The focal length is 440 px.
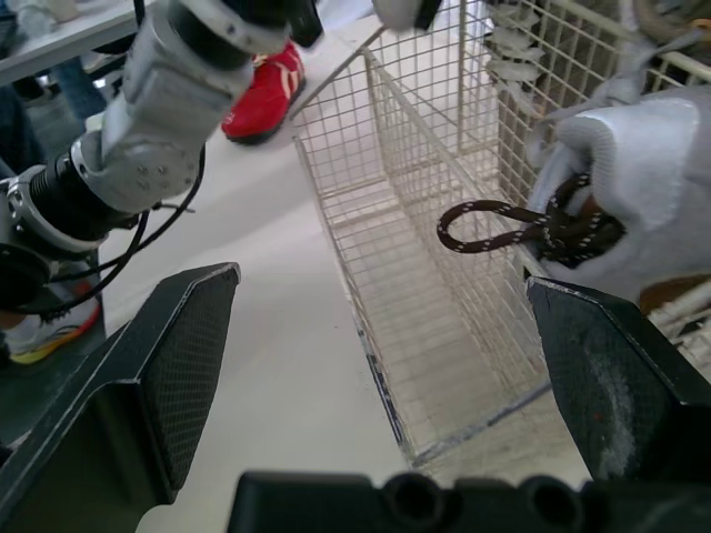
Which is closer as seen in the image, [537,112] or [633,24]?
[633,24]

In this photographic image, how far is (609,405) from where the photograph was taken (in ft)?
0.234

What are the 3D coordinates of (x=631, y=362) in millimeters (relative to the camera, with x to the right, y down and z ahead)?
(42, 15, 66)

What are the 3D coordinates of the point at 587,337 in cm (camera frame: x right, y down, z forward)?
(4.2, 1.3, 7.8)

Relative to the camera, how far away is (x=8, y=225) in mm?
260

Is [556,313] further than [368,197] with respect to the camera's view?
No

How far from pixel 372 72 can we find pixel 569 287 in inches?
10.75

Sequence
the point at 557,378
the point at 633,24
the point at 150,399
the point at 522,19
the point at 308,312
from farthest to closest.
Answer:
the point at 308,312 > the point at 522,19 > the point at 633,24 > the point at 557,378 > the point at 150,399

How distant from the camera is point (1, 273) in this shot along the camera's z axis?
258 millimetres

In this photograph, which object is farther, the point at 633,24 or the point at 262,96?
the point at 262,96

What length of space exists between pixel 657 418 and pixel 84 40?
3.619ft

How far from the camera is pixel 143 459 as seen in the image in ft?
0.207

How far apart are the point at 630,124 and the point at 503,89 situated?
169 mm

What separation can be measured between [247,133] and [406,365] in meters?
0.325

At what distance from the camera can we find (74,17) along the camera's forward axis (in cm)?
91.3

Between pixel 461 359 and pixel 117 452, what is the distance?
23.5 centimetres

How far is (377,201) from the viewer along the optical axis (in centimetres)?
38.1

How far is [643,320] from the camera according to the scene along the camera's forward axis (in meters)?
0.072

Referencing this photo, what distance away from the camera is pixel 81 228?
0.272 m

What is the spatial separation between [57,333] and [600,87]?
1360mm

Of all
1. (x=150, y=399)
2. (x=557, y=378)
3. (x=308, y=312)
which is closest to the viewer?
(x=150, y=399)

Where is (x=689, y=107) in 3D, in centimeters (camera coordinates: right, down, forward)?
(8.5, -4.1, 11.0)

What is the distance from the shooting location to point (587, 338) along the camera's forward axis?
0.078 meters
